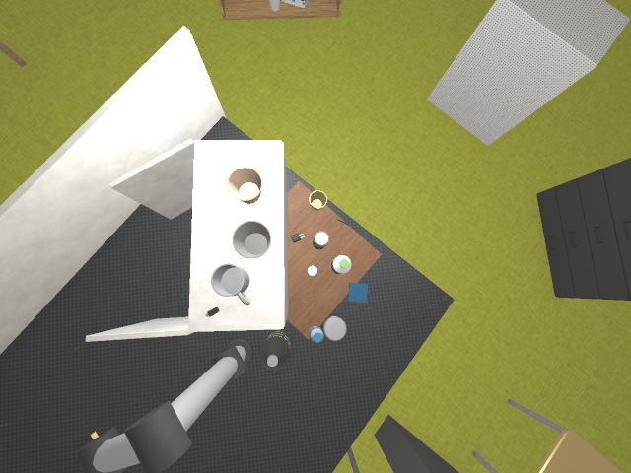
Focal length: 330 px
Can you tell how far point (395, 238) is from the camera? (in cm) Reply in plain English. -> The distance between the camera and point (395, 238) comes out to 216.4cm.
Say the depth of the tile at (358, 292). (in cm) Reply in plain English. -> The depth of the tile at (358, 292) is 127.0cm.
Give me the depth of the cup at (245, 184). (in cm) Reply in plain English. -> From the lens, the cup at (245, 184) is about 87.6cm away.
